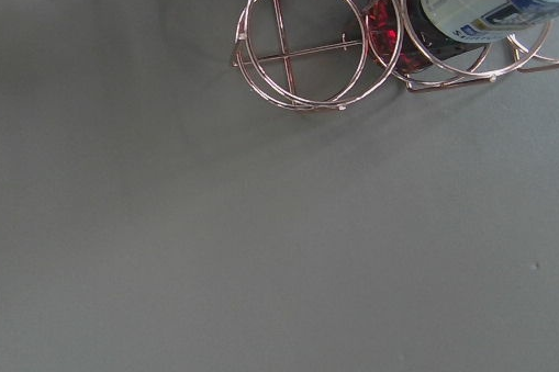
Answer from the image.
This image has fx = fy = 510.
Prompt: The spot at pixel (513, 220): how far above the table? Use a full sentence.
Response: Measured up from the table, the spot at pixel (513, 220) is at 0 mm.

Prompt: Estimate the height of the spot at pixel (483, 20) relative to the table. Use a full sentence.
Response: Relative to the table, the height of the spot at pixel (483, 20) is 143 mm.

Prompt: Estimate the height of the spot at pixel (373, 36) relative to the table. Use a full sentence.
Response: Measured up from the table, the spot at pixel (373, 36) is at 53 mm.

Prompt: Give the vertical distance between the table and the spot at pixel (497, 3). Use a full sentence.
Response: Measured up from the table, the spot at pixel (497, 3) is at 161 mm.

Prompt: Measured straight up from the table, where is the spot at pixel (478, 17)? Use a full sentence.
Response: The spot at pixel (478, 17) is 143 mm above the table.

